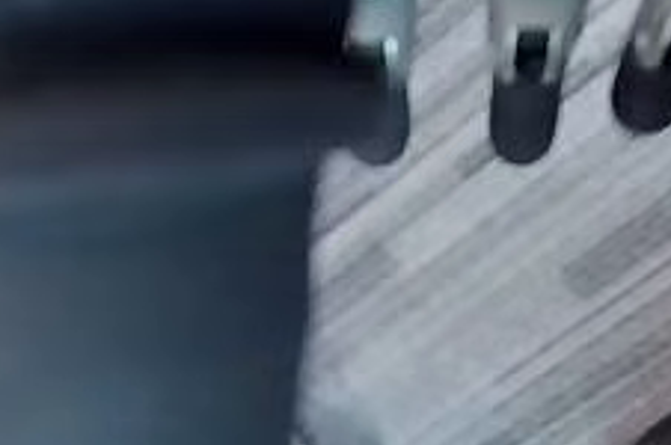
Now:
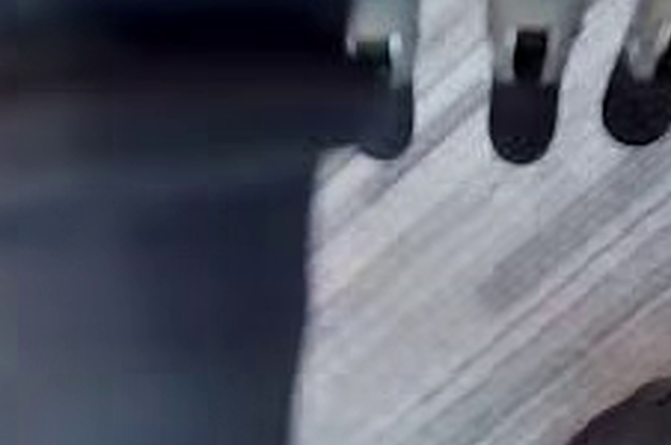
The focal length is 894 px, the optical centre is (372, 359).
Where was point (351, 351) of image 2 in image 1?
[433, 326]
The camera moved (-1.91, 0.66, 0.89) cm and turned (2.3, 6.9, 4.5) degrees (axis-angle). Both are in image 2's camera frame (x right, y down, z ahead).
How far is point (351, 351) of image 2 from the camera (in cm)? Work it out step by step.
Same point in image 1: (433, 326)
Lens distortion: small
Without the rotation = (433, 326) rotated by (-2.3, -6.9, -4.5) degrees = (324, 361)
Parallax in x = 324 - 351 = -27 px
Pixels from centre = 324 - 372 = -48 px
Depth = (focal length * move right - pixels from centre * move ahead) / parallax = (894 * (-1.91) - (-48) * 0.89) / (-27) = (-1707.54 - (-42.72)) / (-27) = -1664.82 / (-27) = 61.7 cm
